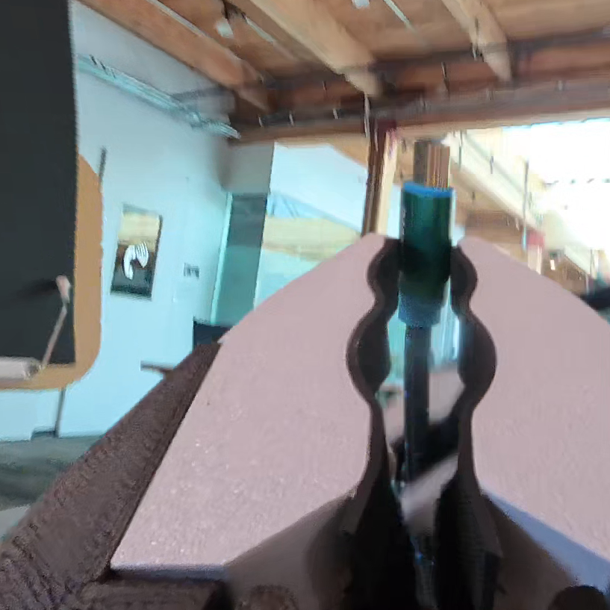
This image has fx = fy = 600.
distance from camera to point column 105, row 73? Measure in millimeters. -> 5086 mm
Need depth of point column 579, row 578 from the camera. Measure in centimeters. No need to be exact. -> 6 cm
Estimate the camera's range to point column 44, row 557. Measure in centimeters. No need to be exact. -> 7 cm
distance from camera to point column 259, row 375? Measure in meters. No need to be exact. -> 0.09 m
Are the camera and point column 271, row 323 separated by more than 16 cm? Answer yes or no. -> No
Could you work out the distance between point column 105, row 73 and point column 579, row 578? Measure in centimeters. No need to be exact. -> 556 cm
